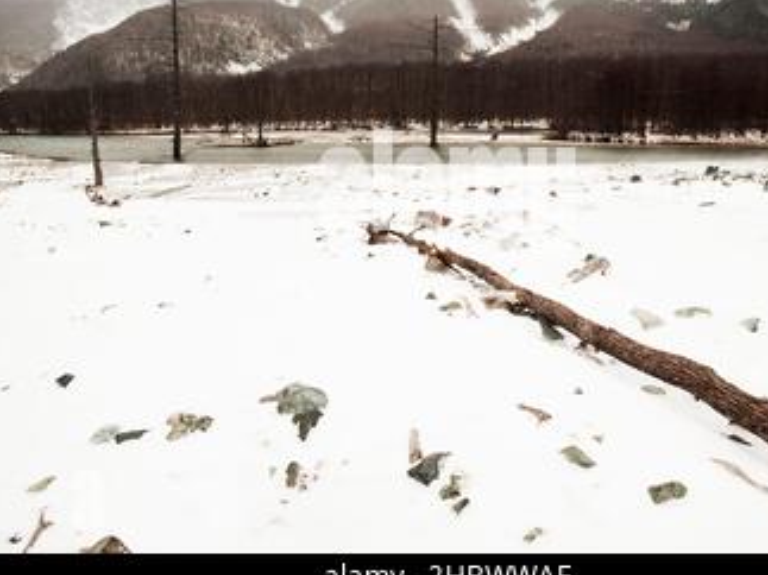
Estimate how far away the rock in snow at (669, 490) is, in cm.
389.6
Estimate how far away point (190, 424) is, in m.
4.891
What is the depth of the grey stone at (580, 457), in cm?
429.3
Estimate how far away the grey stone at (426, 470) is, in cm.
419.9
